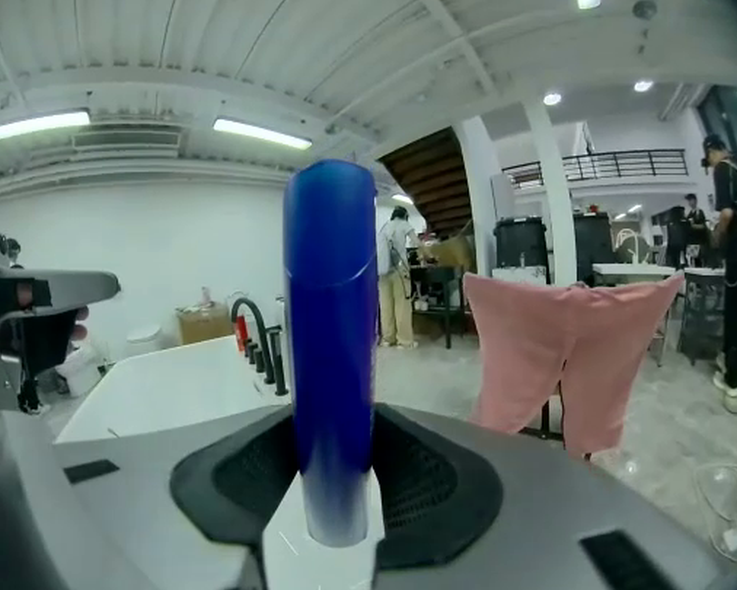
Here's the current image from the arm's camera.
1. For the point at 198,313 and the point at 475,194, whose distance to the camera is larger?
the point at 475,194
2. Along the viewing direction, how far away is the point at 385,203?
17.6 ft
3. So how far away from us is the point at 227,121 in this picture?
5.1 ft
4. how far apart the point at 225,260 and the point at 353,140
8.8 ft
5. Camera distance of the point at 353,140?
9.7 ft
